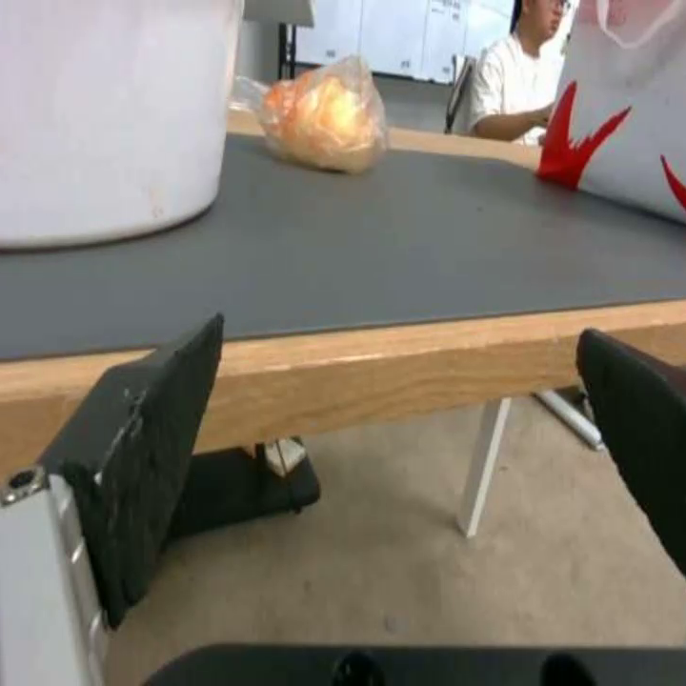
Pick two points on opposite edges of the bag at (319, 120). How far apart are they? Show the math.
Physical span: about 10.8 cm
Endpoints: (264, 131), (383, 108)
Span in pixels = sqrt((383 - 264)^2 + (131 - 108)^2) = 121 px
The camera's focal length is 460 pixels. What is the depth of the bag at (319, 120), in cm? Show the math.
Depth = focal length * physical span / span in pixels = 460 * 10.8 / 121 = 41.1 cm
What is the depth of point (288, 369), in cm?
16.5
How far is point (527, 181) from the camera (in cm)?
52.9
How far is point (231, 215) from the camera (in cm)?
27.1
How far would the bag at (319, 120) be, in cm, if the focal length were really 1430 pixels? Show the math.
Depth = focal length * physical span / span in pixels = 1430 * 10.8 / 121 = 127.6 cm
